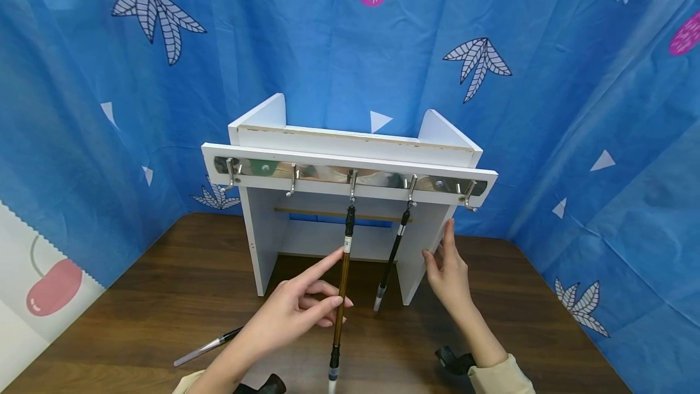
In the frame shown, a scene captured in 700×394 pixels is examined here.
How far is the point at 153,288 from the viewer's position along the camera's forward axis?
52.5cm

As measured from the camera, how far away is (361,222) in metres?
0.74

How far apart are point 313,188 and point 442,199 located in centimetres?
19.3

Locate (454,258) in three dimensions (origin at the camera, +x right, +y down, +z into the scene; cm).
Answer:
(16.4, 10.8, 39.7)

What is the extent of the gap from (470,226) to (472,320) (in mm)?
430

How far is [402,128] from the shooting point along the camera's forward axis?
1.889ft

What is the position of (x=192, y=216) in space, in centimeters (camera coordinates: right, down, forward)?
(-45.7, 6.3, 72.5)

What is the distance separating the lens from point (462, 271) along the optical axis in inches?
15.60

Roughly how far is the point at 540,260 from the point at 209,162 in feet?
2.64

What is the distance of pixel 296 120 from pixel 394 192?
327mm

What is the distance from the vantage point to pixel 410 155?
0.32 m

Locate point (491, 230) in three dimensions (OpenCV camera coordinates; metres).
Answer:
(0.431, 0.113, 0.771)

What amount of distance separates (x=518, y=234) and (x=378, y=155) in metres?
0.70

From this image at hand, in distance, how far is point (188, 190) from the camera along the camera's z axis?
68.8 cm

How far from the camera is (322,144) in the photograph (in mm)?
315

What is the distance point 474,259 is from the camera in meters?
0.69

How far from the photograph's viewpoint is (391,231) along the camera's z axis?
71.5cm
